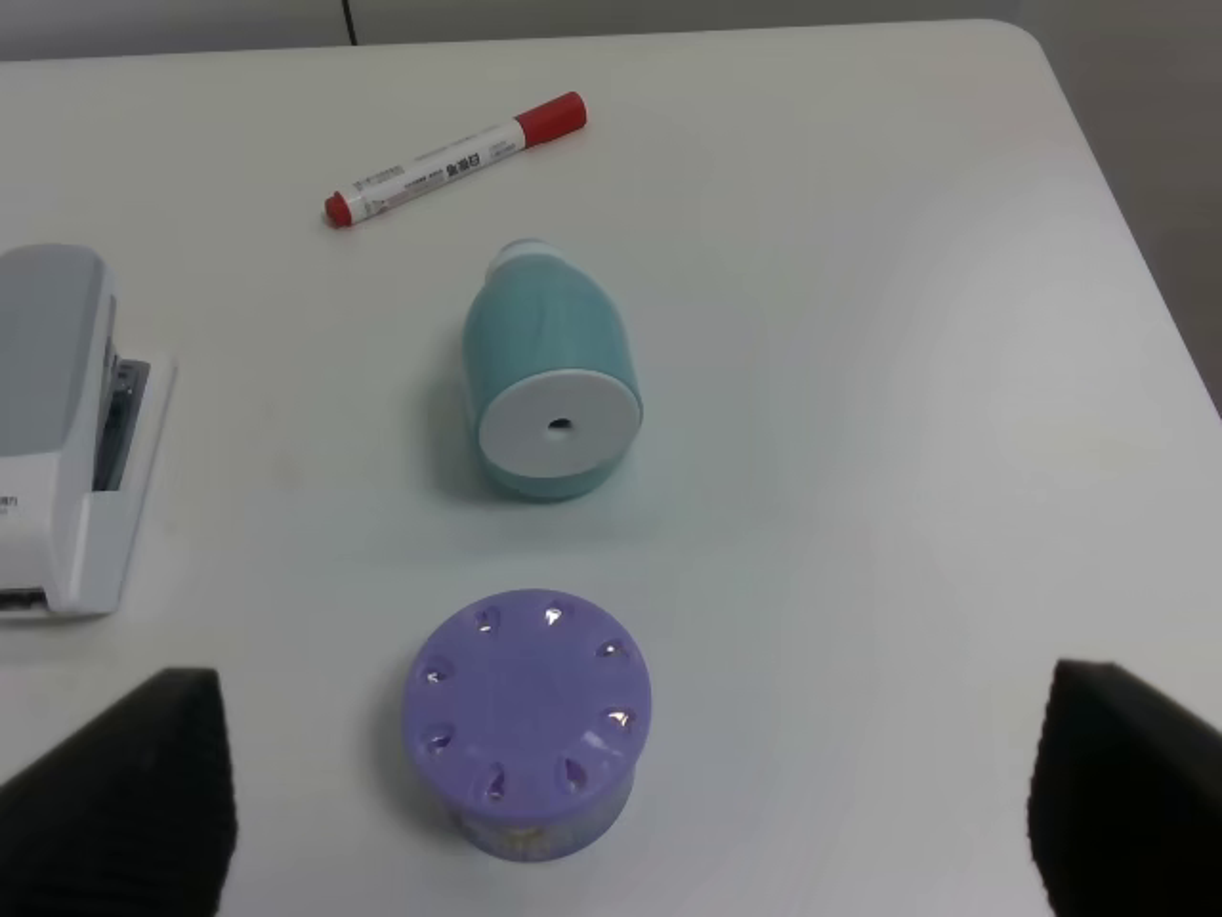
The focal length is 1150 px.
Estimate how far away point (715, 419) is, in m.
0.486
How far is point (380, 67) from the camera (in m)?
0.645
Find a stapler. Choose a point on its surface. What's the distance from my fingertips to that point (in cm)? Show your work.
Where the fingertips would meet: pixel (651, 761), depth: about 12.0 cm
Stapler: pixel (56, 461), depth: about 39.8 cm
Ahead = object depth - fingertip depth = 39.8 - 12.0 = 27.8 cm
Right of the fingertips: about -19.3 cm
Down from the fingertips: about -3.2 cm
Distance = sqrt(ahead^2 + right^2 + down^2) = sqrt(27.8^2 + (-19.3)^2 + (-3.2)^2) = 34.0 cm
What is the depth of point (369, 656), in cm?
42.1
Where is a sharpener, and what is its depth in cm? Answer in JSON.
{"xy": [550, 373], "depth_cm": 38.6}
